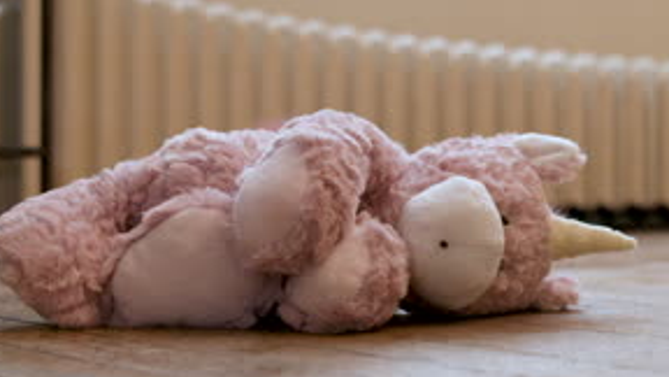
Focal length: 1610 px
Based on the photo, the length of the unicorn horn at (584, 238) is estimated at 4.7 cm.
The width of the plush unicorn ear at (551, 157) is 2.5 cm.
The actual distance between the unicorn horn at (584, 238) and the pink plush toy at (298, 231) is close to 19.1 cm.
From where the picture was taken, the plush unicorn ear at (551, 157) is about 88.1 cm away.
